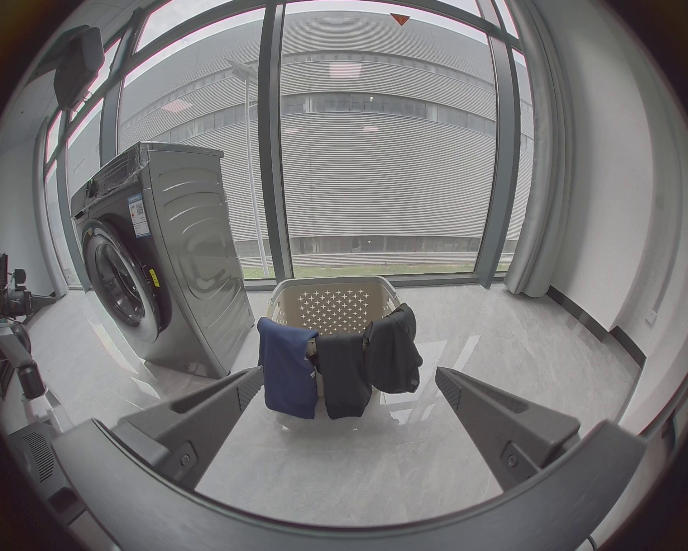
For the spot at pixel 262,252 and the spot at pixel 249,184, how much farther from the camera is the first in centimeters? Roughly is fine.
approximately 21cm

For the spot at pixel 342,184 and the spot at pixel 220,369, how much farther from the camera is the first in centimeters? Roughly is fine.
approximately 45cm

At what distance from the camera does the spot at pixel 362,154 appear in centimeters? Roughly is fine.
approximately 95cm

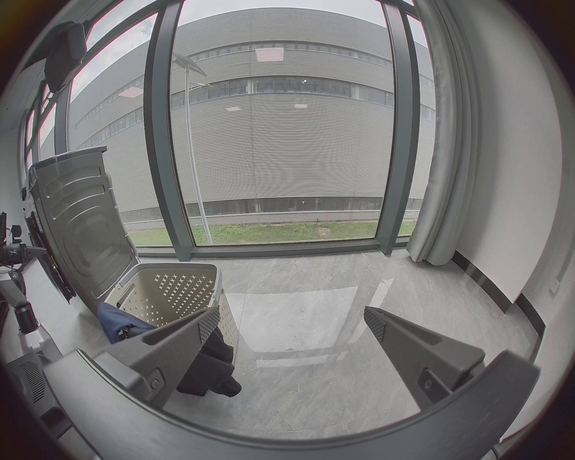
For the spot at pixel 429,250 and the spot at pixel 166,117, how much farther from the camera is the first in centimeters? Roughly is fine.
approximately 21cm

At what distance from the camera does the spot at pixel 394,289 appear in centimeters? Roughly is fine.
approximately 75cm

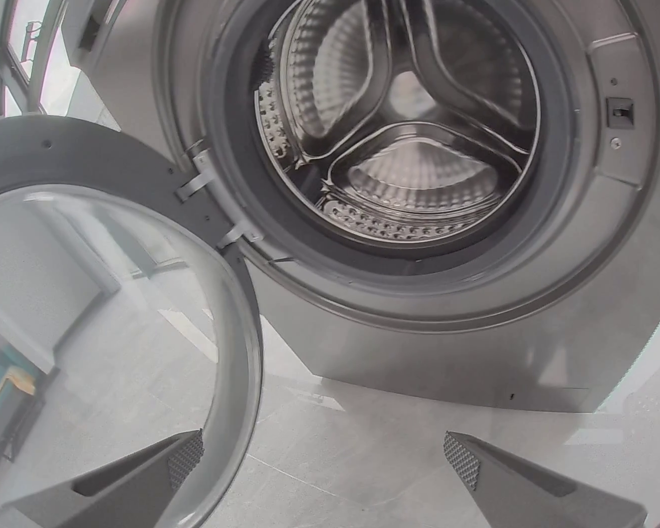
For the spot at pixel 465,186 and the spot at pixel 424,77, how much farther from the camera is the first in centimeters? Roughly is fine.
approximately 9cm

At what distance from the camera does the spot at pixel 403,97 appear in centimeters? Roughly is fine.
approximately 40cm

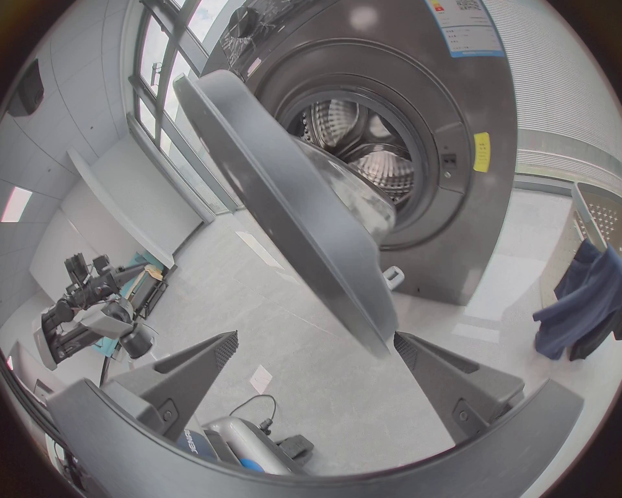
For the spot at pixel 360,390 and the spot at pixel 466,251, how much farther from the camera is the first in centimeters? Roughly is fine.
approximately 14cm

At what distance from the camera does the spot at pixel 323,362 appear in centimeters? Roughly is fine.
approximately 51cm

